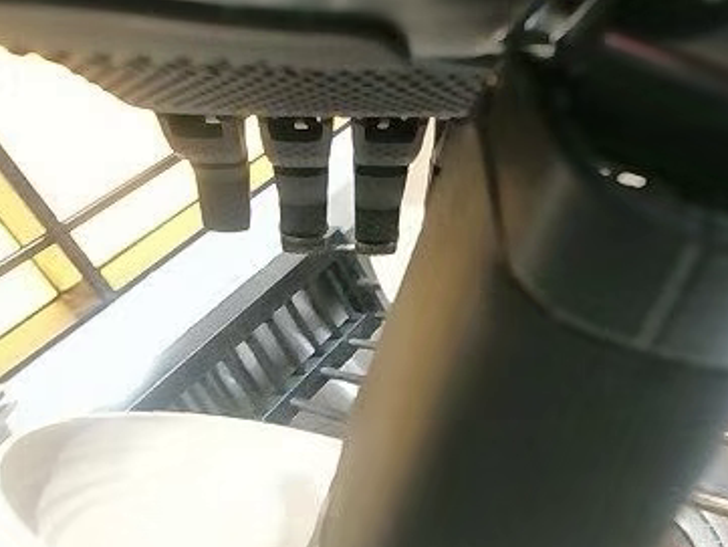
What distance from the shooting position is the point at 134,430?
0.261 metres

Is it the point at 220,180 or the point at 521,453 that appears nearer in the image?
the point at 521,453

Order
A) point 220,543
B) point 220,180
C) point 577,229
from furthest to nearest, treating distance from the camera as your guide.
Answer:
point 220,543, point 220,180, point 577,229

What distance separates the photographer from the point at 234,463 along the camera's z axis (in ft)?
0.904

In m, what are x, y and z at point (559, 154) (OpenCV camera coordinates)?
(0.016, -0.009, 0.049)

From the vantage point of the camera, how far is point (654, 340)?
0.166 ft

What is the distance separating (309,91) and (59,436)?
0.212m

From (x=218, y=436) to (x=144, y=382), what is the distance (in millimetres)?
165

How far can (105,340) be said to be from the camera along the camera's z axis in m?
0.459

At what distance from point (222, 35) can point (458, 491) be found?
5.1 cm

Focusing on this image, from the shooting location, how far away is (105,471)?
0.242m

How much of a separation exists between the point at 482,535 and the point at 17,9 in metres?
0.067

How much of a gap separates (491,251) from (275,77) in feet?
0.117

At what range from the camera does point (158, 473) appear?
254 mm

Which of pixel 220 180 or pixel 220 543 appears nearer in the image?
pixel 220 180

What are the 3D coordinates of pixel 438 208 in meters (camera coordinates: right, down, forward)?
(0.008, -0.006, 0.062)

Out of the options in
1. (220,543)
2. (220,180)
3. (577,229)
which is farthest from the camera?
(220,543)

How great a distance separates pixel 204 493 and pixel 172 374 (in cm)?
18.9

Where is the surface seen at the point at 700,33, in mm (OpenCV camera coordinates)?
(28, -20, 51)

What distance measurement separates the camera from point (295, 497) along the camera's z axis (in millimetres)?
272

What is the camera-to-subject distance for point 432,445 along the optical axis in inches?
2.48

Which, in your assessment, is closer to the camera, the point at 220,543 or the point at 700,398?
the point at 700,398

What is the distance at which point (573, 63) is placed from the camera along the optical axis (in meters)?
0.053
